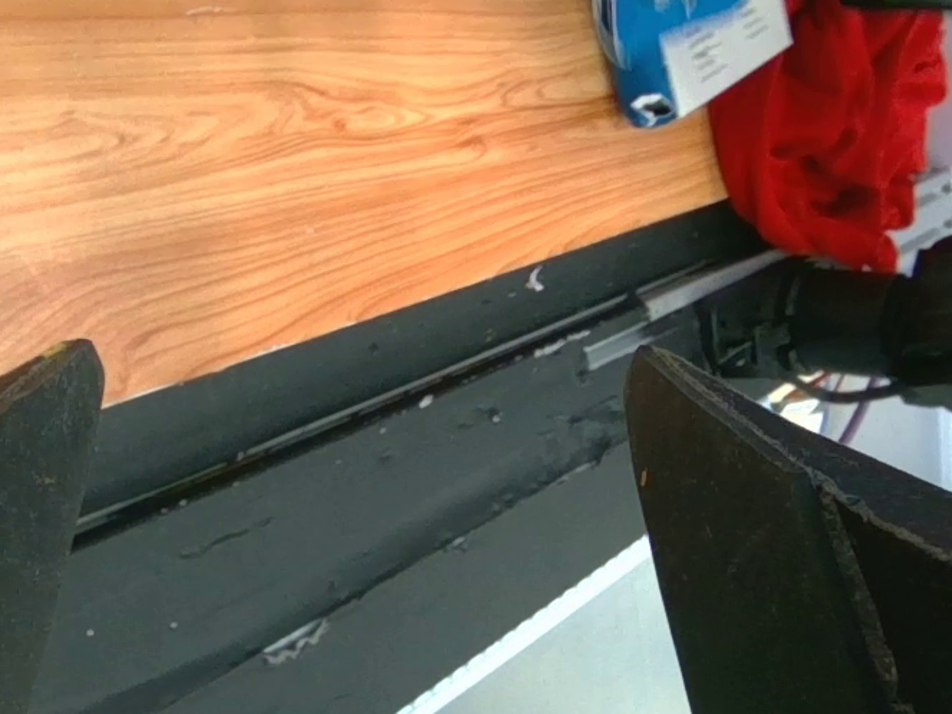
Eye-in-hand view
how far is the black rail at (408, 434) away from the gripper tips
Report lengths in centimetres.
~23.0 cm.
